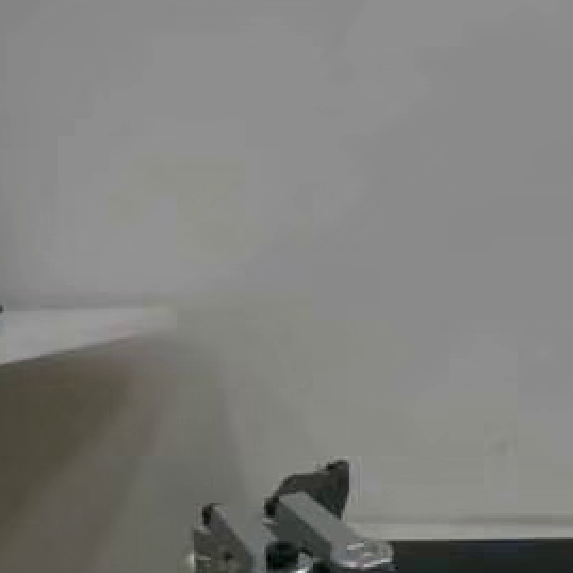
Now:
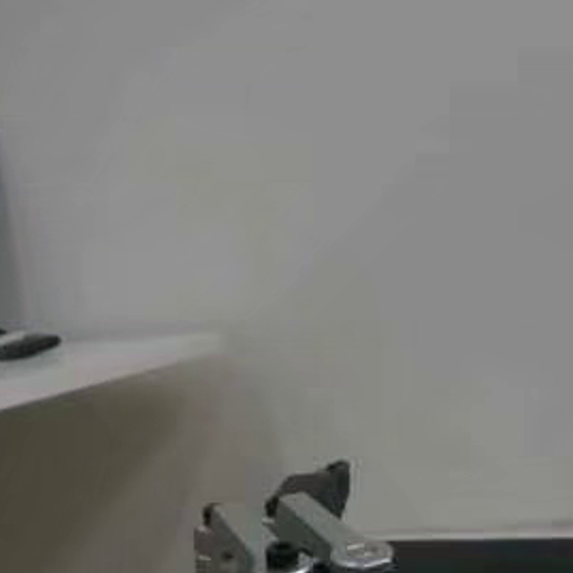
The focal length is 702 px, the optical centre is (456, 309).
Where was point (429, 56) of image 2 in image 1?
[404, 35]
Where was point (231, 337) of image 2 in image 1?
[187, 314]
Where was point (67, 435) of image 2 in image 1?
[14, 405]
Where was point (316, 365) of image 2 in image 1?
[273, 347]
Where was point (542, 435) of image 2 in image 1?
[498, 430]
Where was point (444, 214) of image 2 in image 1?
[411, 199]
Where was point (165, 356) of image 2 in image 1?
[111, 331]
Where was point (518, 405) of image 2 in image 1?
[476, 399]
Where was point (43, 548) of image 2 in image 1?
out of view
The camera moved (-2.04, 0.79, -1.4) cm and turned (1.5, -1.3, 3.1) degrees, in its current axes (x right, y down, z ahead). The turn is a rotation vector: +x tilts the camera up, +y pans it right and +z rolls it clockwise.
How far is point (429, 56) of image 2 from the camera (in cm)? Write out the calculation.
Match in image 1: (404, 35)
Lens distortion: small
Corrected for the turn = (404, 35) rotated by (-1.5, 1.3, -3.1) degrees = (406, 59)
Parallax in x = 406 - 429 = -23 px
Pixels from centre = 406 - 456 = -50 px
Depth = (focal length * move right - pixels from centre * move ahead) / parallax = (702 * (-2.04) - (-50) * (-1.4)) / (-23) = (-1432.08 - 70) / (-23) = -1502.08 / (-23) = 65.3 cm
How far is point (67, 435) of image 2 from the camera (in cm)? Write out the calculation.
Match in image 1: (14, 405)
Lens distortion: small
Corrected for the turn = (14, 405) rotated by (-1.5, 1.3, -3.1) degrees = (40, 445)
Parallax in x = 40 - 67 = -27 px
Pixels from centre = 40 - 456 = -416 px
Depth = (focal length * move right - pixels from centre * move ahead) / parallax = (702 * (-2.04) - (-416) * (-1.4)) / (-27) = (-1432.08 - 582.4) / (-27) = -2014.48 / (-27) = 74.6 cm
